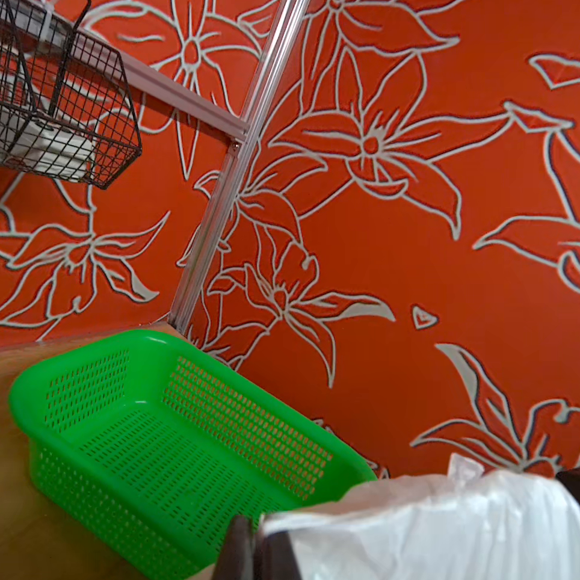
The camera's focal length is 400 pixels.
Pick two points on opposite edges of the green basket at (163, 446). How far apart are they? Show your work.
Real span ≈ 24.2 cm
Opposite edges: (105, 541), (238, 375)
Span in pixels = √((238 - 105)² + (541 - 375)²) = 213 px
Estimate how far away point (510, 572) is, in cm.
10.0
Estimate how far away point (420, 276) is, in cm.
65.3
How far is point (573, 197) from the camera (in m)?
0.547
